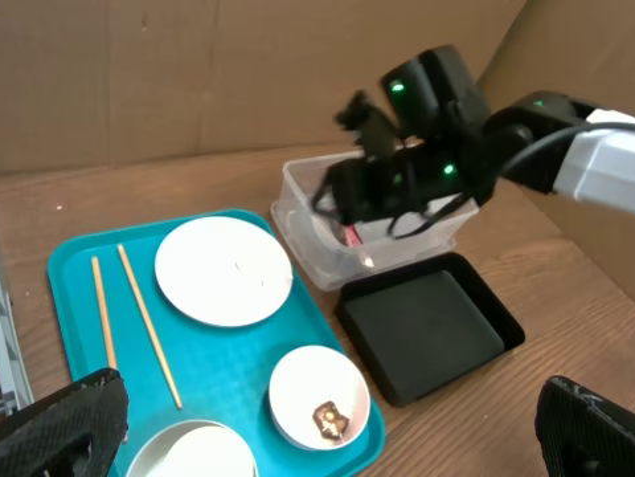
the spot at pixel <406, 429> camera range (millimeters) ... 545
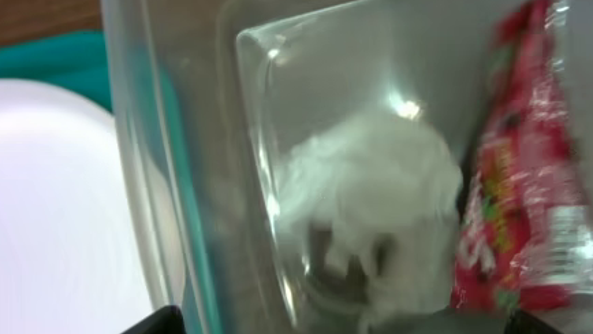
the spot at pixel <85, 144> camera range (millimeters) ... 238
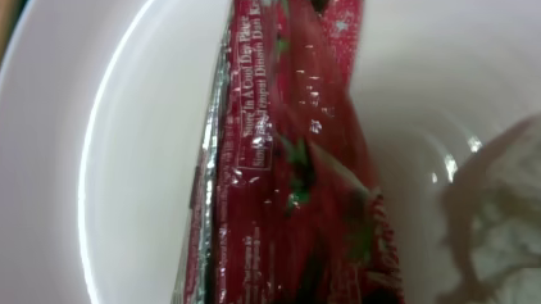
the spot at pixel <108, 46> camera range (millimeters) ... 110
